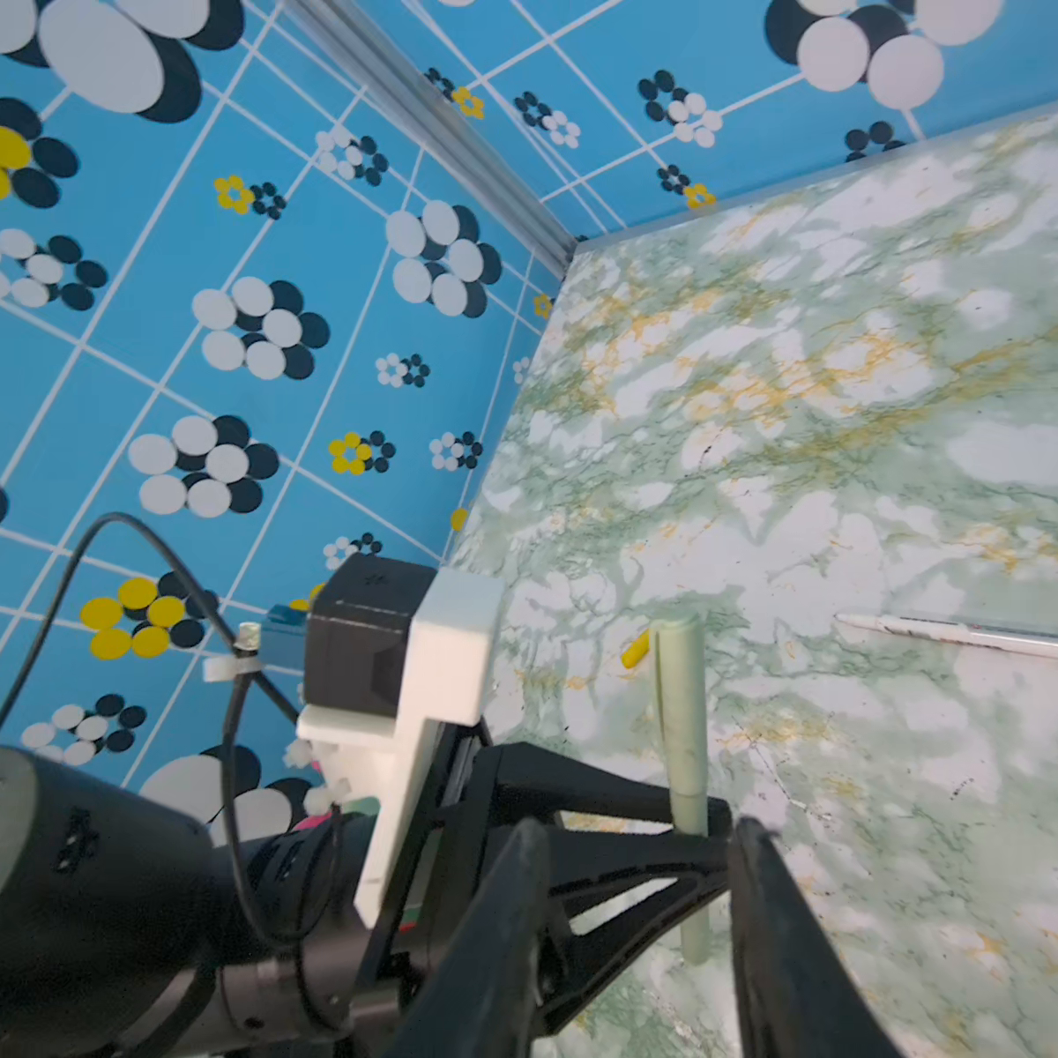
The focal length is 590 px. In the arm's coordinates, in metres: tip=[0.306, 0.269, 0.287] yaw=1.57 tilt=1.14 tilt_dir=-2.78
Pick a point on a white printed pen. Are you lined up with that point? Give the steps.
White printed pen: at (1017, 641)
Going straight down, the gripper lands at: (967, 894)
Error right in the image ≈ 0.054 m
Error up in the image ≈ 0.103 m
Image right, in the arm's axes = (cos(yaw), sin(yaw)) = (cos(1.57), sin(1.57)) = (0.001, 1.000)
Image up, in the arm's axes = (-sin(yaw), cos(yaw)) = (-1.000, 0.001)
Move = error right × image right + error up × image up = 0.054 × (0.001, 1.000) + 0.103 × (-1.000, 0.001) = (-0.103, 0.054) m
Goal = tip + move = (0.306, 0.269) + (-0.103, 0.054) = (0.203, 0.323) m
Distance to move = √((-0.103)² + 0.054²) = 0.116 m
Lined up (within 0.02 m)? 0.116 ≥ 0.02, so no
